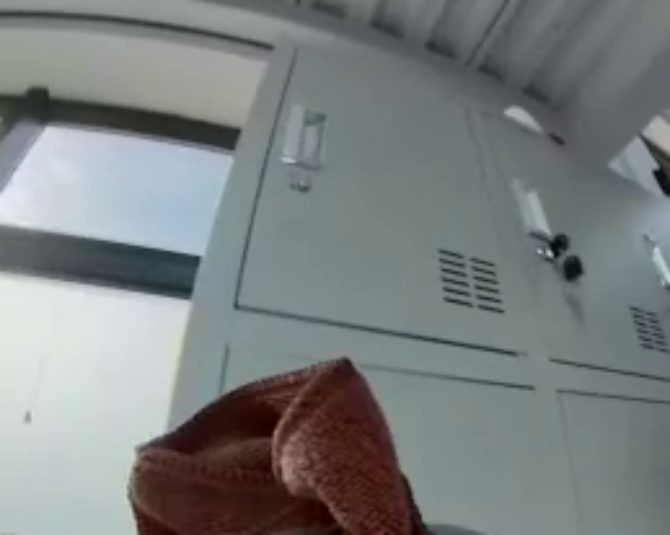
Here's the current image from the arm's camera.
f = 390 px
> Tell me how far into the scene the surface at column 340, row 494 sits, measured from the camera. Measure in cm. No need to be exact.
7 cm
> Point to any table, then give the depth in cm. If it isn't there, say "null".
null
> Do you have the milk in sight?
No
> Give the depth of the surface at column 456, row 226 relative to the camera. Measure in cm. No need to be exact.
40 cm
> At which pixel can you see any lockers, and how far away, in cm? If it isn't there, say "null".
column 415, row 267, 35 cm
